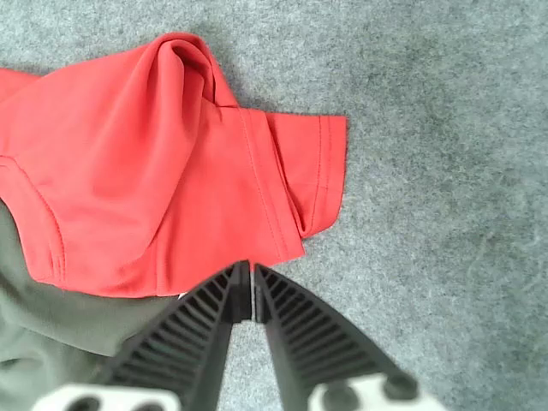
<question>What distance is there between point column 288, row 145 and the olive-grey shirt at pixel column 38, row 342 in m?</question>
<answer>0.199 m</answer>
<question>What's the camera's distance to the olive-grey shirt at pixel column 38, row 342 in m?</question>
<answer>0.229 m</answer>
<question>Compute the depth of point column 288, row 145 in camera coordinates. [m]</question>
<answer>0.270 m</answer>
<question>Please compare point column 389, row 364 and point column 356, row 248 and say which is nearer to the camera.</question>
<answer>Point column 389, row 364</answer>
